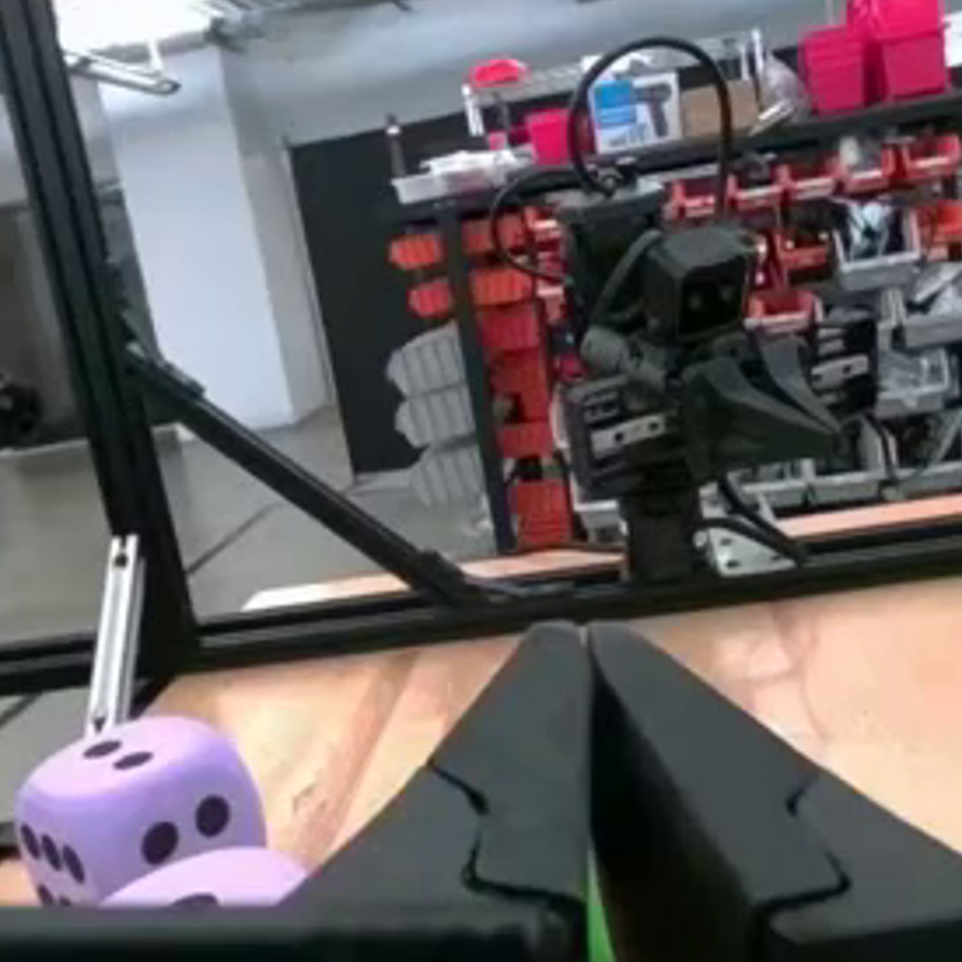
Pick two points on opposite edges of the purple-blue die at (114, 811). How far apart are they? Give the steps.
Physical span ≈ 9.4 cm
Edges: (22, 843), (244, 767)
Span in pixels = √((244 − 22)² + (843 − 767)²) = 235 px
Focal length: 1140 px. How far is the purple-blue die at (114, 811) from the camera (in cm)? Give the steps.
Depth = focal length × physical span ÷ span in pixels = 1140 × 9.4 ÷ 235 = 45.6 cm
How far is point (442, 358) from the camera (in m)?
2.797
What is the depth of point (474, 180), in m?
2.595
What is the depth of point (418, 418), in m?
2.868
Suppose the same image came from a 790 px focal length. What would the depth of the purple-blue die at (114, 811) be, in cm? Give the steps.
Depth = focal length × physical span ÷ span in pixels = 790 × 9.4 ÷ 235 = 31.6 cm
